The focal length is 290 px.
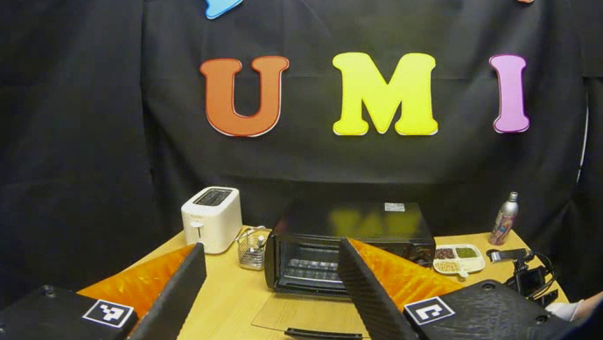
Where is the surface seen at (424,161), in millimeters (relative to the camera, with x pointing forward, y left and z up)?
(787, -369, 17)

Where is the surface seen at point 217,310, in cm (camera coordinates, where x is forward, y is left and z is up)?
(49.7, 16.1, -33.9)

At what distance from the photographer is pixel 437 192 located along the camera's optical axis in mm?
799

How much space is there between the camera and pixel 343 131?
81.8 cm

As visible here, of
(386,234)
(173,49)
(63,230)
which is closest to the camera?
(386,234)

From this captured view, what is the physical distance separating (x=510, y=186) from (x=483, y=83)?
15.61 inches

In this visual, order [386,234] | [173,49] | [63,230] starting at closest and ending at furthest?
[386,234]
[63,230]
[173,49]

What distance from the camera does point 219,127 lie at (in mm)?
869

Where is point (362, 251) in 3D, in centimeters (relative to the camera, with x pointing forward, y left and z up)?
(13.9, -3.2, -4.9)

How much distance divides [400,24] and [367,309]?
0.887 m

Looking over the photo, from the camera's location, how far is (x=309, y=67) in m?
0.798

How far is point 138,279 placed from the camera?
0.328 ft

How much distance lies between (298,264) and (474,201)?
0.608m

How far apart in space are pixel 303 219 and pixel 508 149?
0.707 meters

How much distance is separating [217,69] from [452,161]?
82.1cm

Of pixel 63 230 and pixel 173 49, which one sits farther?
pixel 173 49

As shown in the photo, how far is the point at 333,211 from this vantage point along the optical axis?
604 millimetres

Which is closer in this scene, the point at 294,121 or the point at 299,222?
the point at 299,222

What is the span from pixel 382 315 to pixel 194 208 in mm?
649

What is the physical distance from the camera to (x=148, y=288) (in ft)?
0.310

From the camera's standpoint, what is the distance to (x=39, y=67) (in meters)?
0.469

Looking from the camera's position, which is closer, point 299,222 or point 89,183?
point 299,222

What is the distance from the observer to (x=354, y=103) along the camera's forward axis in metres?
0.798
